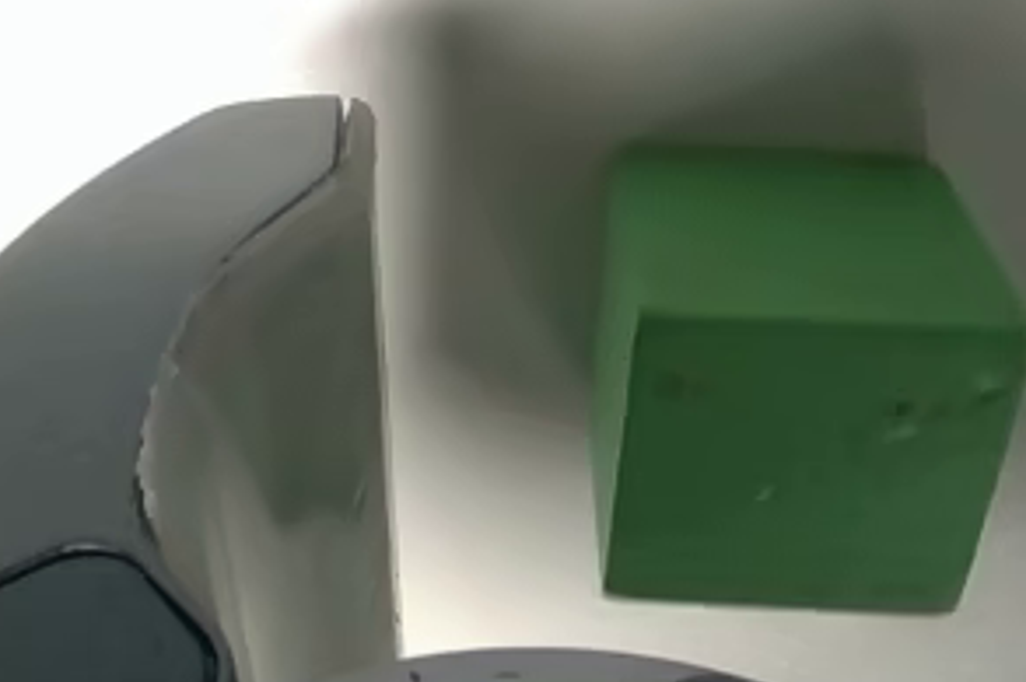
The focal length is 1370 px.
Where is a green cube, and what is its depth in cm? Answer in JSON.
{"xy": [796, 368], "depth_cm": 14.2}
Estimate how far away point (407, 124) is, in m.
0.176
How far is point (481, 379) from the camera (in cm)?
19.5
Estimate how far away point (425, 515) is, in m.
0.208
